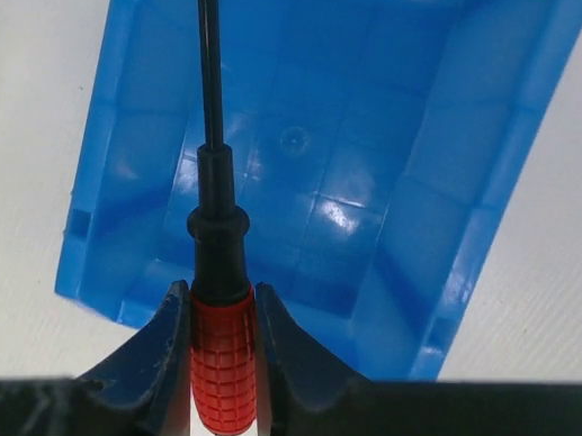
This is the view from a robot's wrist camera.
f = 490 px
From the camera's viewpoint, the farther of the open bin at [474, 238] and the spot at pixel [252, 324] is the open bin at [474, 238].
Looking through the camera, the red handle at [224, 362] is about 13.6 cm away.
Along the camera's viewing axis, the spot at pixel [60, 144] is 28.8 cm out.
